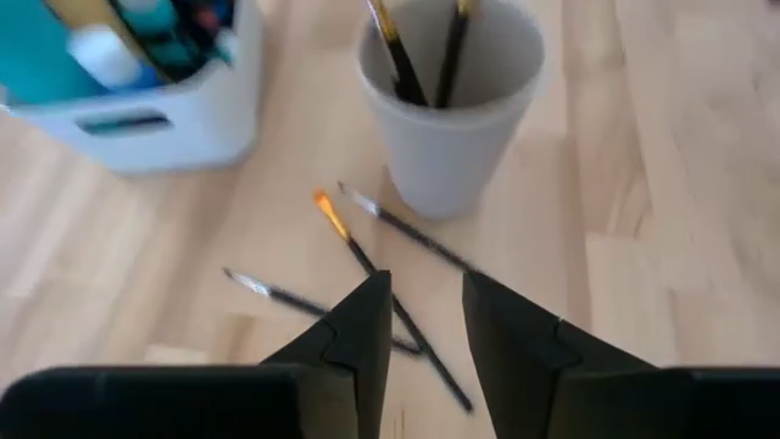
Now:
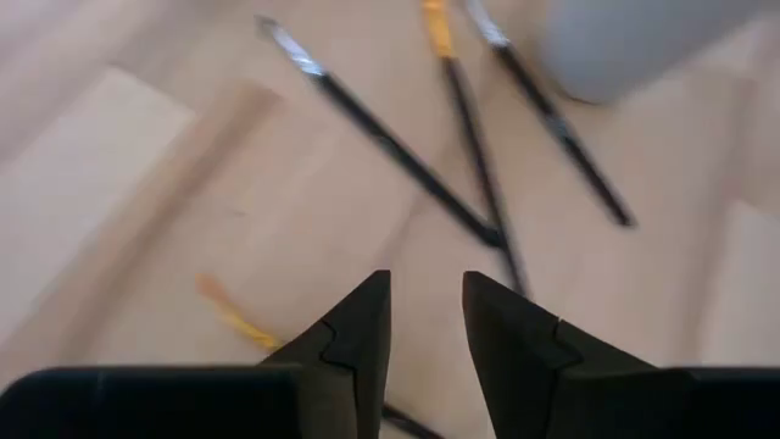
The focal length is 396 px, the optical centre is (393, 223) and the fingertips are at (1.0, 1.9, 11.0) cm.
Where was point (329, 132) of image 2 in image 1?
[290, 324]
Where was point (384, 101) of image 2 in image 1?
[317, 286]
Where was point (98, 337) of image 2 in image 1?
out of view
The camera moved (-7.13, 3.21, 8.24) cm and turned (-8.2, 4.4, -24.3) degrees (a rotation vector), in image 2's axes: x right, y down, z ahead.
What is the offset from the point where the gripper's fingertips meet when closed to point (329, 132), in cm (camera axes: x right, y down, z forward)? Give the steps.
Same point in image 1: (290, 324)
Lens distortion: small
Corrected for the turn = (290, 324) rotated by (8.2, -4.4, 24.3) degrees = (239, 211)
Disparity in x = 239 - 329 = -90 px
Pixels from centre = 239 - 393 = -154 px
Depth = (focal length * move right - pixels from centre * move ahead) / disparity = (396 * (-7.13) - (-154) * 8.24) / (-90) = (-2823.48 - (-1268.96)) / (-90) = -1554.52 / (-90) = 17.3 cm
Right of the camera = (x - centre x) * depth / focal length = (329 - 393) * 17.3 / 396 = -2.8 cm
Down from the camera = (y - centre y) * depth / focal length = (132 - 223) * 17.3 / 396 = -4.0 cm
From the fingertips = (right, down, depth) - fingertips = (-2.8, -4.0, 17.3) - (1.0, 1.9, 11.0) = (-3.8, -5.9, 6.3) cm
Between the fingers? no
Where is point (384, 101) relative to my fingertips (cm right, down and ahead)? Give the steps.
Same point in image 1: (317, 286)
Lens distortion: small
Corrected for the turn = (317, 286) rotated by (8.2, -4.4, 24.3) degrees = (279, 188)
Disparity in x = 279 - 384 = -105 px
Pixels from centre = 279 - 393 = -114 px
Depth = (focal length * move right - pixels from centre * move ahead) / disparity = (396 * (-7.13) - (-114) * 8.24) / (-105) = (-2823.48 - (-939.36)) / (-105) = -1884.12 / (-105) = 17.9 cm
Right of the camera = (x - centre x) * depth / focal length = (384 - 393) * 17.9 / 396 = -0.4 cm
Down from the camera = (y - centre y) * depth / focal length = (101 - 223) * 17.9 / 396 = -5.5 cm
From the fingertips = (right, down, depth) - fingertips = (-0.4, -5.5, 17.9) - (1.0, 1.9, 11.0) = (-1.4, -7.4, 6.9) cm
Between the fingers? no
